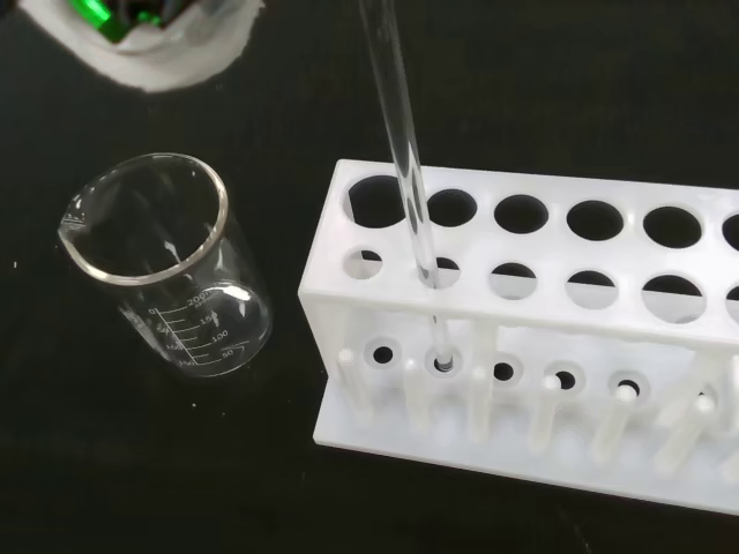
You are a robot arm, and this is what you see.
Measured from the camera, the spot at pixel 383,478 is 31.9 cm away.
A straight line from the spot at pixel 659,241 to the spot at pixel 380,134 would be 17.2 cm long.
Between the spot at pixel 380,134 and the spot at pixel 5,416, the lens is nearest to the spot at pixel 5,416.
